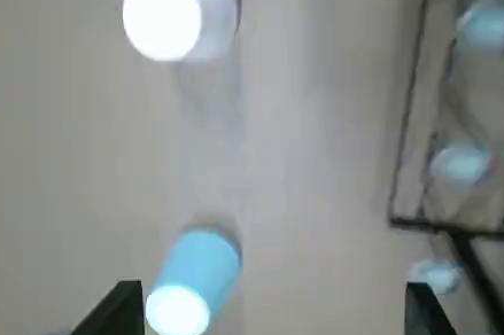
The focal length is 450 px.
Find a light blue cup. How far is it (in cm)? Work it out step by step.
Location: (200, 270)
Edges: (160, 269), (224, 300)
Apparent size = √((224 − 160)² + (300 − 269)²) = 71 px
True size ≈ 6.5 cm
Depth = focal length × true size ÷ apparent size = 450 × 6.5 ÷ 71 = 41.2 cm
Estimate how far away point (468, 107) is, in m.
0.393
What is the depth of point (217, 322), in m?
0.482
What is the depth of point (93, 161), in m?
0.439
